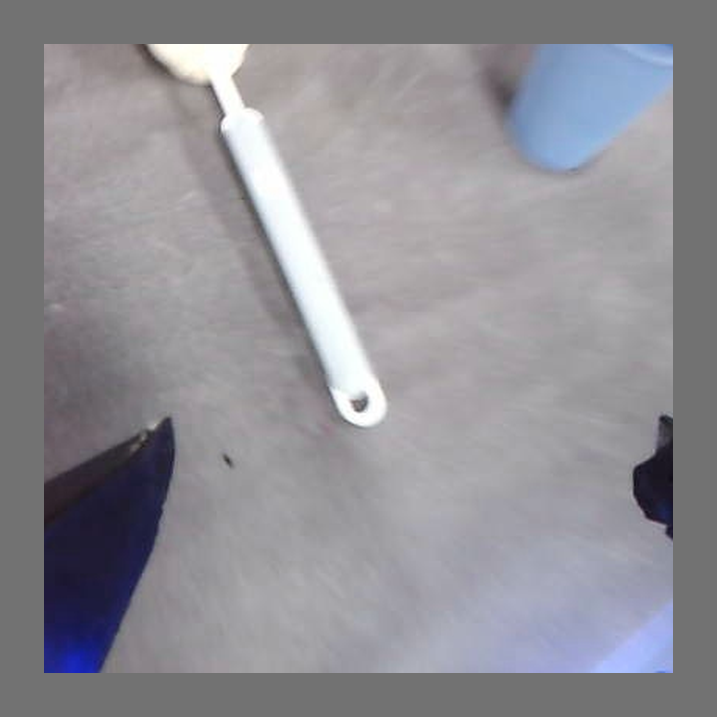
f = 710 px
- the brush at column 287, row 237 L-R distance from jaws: 6.0 cm left
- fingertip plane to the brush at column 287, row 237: 20.6 cm
